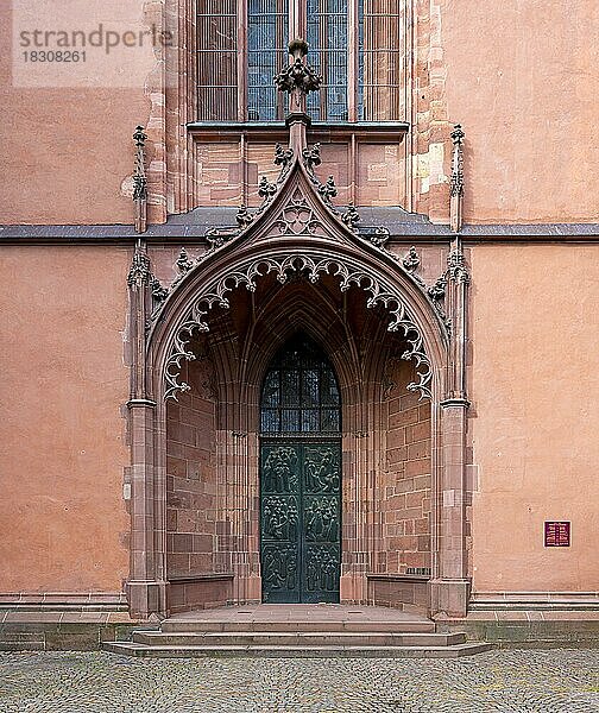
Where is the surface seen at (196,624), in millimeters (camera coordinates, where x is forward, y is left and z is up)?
(13820, 1189, -3100)

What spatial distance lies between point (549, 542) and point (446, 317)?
298 centimetres

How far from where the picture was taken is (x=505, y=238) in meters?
14.7

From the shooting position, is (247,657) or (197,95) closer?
(247,657)

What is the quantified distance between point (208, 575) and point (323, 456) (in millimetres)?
2358

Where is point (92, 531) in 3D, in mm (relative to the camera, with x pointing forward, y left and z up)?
(14391, 2498, -2112)

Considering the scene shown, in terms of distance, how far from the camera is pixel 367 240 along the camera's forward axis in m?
14.7

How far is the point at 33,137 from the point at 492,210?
5824 mm

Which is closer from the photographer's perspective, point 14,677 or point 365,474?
point 14,677

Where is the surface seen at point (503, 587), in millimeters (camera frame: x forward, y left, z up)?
(14312, -2442, -2769)

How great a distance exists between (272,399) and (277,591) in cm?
266

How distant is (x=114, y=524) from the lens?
47.2 ft

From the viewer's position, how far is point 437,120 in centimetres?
1507

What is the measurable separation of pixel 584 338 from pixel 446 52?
4.01 metres

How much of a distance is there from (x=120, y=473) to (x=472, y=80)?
6589 mm

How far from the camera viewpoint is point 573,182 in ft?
49.0

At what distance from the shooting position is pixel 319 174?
51.3 ft

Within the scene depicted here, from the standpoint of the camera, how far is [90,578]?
14320 millimetres

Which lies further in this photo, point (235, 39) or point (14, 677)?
point (235, 39)

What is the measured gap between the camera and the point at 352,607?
1584cm

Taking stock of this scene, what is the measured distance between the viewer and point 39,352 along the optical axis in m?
14.6
